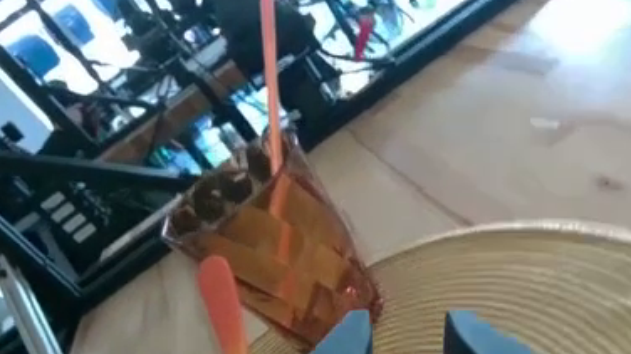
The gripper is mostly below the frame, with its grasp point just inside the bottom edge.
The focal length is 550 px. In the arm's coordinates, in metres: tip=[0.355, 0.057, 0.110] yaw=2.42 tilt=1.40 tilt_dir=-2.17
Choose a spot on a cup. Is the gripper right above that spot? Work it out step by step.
Cup: at (255, 215)
Going straight down, the gripper lands: below the image
Error right in the image ≈ -0.081 m
Error up in the image ≈ 0.145 m
Image right, in the arm's axes = (cos(yaw), sin(yaw)) = (cos(2.42), sin(2.42)) = (-0.751, 0.661)
Image up, in the arm's axes = (-sin(yaw), cos(yaw)) = (-0.661, -0.751)
Move = error right × image right + error up × image up = -0.081 × (-0.751, 0.661) + 0.145 × (-0.661, -0.751) = (-0.035, -0.162) m
New position = tip + move = (0.355, 0.057) + (-0.035, -0.162) = (0.320, -0.105) m
Length of the move = √((-0.035)² + (-0.162)²) = 0.166 m
Lined up (within 0.02 m)? 0.166 ≥ 0.02, so no
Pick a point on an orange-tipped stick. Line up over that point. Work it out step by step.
Orange-tipped stick: at (219, 291)
Going straight down, the gripper lands: below the image
Error right in the image ≈ -0.095 m
Error up in the image ≈ 0.100 m
Image right, in the arm's axes = (cos(yaw), sin(yaw)) = (cos(2.42), sin(2.42)) = (-0.751, 0.661)
Image up, in the arm's axes = (-sin(yaw), cos(yaw)) = (-0.661, -0.751)
Move = error right × image right + error up × image up = -0.095 × (-0.751, 0.661) + 0.100 × (-0.661, -0.751) = (0.005, -0.138) m
New position = tip + move = (0.355, 0.057) + (0.005, -0.138) = (0.360, -0.081) m
Length of the move = √(0.005² + (-0.138)²) = 0.138 m
Lined up to begin with (within 0.02 m)? 0.138 ≥ 0.02, so no
